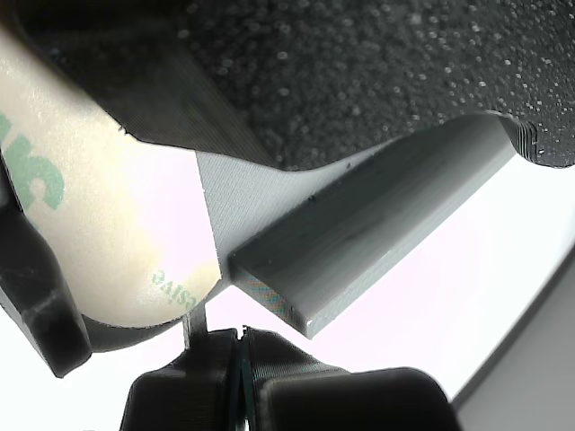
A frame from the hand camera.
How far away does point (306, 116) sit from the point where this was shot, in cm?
Somewhere near 5.9 centimeters.
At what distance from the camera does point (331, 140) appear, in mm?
Roughly 64 millimeters.
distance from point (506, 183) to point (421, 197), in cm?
I get 29.4 centimeters.
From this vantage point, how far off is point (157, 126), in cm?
Point (157, 126) sits about 6.6 centimeters away.
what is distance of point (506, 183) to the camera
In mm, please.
Its depth is about 405 millimeters.
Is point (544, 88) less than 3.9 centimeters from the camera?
no
